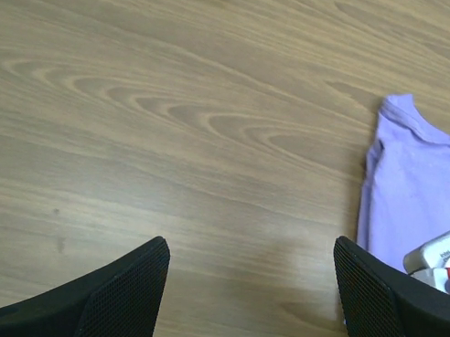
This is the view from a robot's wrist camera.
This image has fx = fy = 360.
With respect to the gripper tips, the lateral displacement of the lavender cloth at (429, 184) is 7 inches right.
The forward distance from the fingertips along the gripper's pointing direction to the lavender cloth at (429, 184) is 6 inches.
